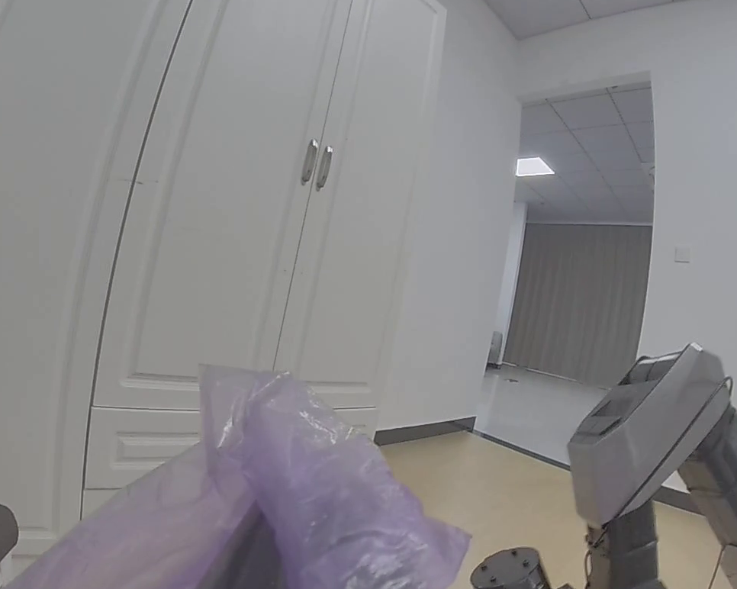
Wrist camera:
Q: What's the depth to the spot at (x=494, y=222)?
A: Approx. 8.6 feet.
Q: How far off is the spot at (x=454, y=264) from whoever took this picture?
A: Approx. 7.7 feet.
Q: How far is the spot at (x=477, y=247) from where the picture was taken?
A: Approx. 8.2 feet.
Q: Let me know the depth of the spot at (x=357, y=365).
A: Approx. 3.6 feet.
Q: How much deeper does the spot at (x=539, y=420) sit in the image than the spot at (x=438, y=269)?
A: Approx. 3.9 feet.
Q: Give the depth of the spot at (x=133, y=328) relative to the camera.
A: Approx. 2.2 feet.
